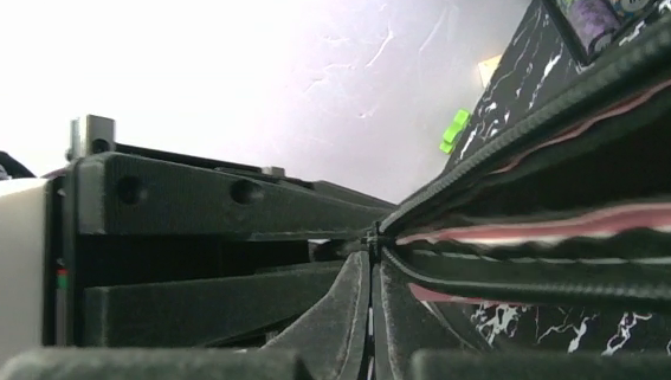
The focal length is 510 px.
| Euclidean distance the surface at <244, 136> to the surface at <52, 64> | 9.4 in |
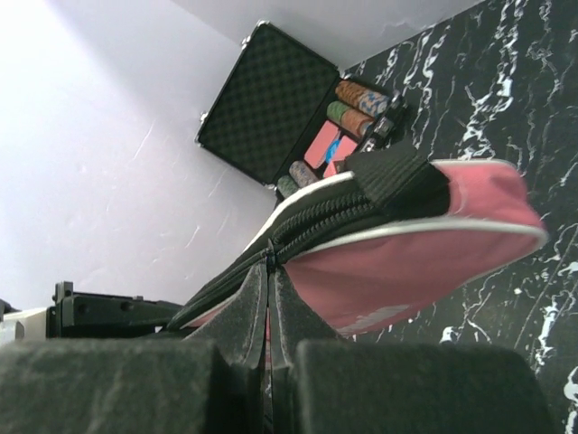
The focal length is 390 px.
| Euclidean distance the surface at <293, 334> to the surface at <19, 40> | 35.4 in |
